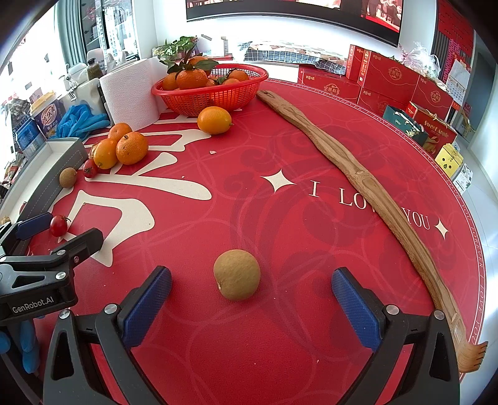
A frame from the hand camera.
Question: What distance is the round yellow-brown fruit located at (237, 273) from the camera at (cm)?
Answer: roughly 9.3 cm

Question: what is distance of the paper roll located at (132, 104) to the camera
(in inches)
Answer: roughly 7.6 in

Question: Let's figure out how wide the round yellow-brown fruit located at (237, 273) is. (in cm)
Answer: roughly 2.3 cm

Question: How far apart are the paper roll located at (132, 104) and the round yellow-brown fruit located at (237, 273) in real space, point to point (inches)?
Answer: roughly 10.0 in

